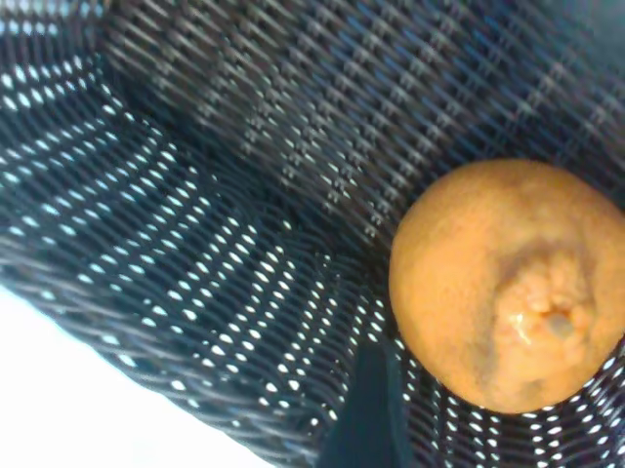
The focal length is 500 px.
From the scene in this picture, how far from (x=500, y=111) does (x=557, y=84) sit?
0.02m

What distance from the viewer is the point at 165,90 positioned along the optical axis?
0.22 metres

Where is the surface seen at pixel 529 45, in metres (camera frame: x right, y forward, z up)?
(0.084, 0.198, 0.070)

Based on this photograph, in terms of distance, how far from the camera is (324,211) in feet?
0.74

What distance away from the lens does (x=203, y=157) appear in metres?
0.23

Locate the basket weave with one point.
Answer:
(195, 195)

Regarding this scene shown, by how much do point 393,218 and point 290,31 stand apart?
0.09m

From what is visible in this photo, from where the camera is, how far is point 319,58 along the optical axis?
0.21 m

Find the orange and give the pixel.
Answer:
(508, 287)

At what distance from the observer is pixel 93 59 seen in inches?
8.65

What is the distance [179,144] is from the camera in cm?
22.5

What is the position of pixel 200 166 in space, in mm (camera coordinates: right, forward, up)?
(-51, 224, 26)

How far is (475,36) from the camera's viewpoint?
0.656 ft

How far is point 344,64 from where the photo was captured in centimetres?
20.9

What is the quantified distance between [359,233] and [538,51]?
0.10 m

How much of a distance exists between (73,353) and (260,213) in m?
0.13
